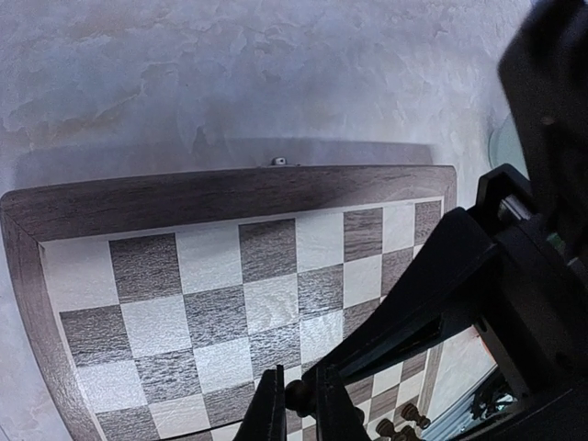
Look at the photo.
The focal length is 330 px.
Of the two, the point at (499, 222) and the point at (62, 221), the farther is the point at (62, 221).
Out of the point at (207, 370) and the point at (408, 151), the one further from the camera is the point at (408, 151).
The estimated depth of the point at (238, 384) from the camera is 16.4 cm.
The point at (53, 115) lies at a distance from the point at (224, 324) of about 13.8 cm.
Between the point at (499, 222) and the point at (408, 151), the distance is 15.2 cm.
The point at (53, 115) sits 12.3 cm from the camera.
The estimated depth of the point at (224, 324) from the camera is 15.6 cm.
